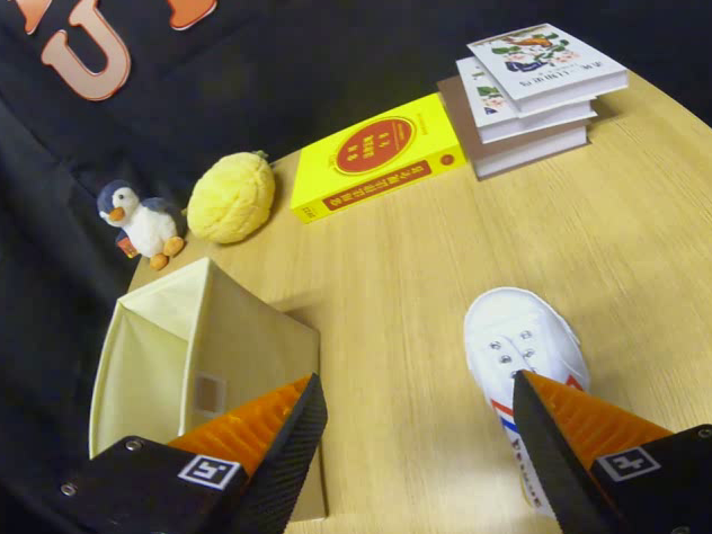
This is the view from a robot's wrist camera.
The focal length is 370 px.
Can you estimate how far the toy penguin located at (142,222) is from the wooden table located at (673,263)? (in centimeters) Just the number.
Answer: 87.5
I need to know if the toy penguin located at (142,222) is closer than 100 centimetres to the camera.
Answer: Yep.
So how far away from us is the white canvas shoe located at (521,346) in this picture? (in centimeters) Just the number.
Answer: 25.1
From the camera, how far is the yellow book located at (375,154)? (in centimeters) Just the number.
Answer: 52.2
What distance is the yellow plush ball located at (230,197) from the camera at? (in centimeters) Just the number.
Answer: 56.2
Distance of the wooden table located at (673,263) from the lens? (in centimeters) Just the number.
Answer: 25.1
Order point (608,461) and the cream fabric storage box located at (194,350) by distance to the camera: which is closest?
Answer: point (608,461)
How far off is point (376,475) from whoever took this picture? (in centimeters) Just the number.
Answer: 29.0
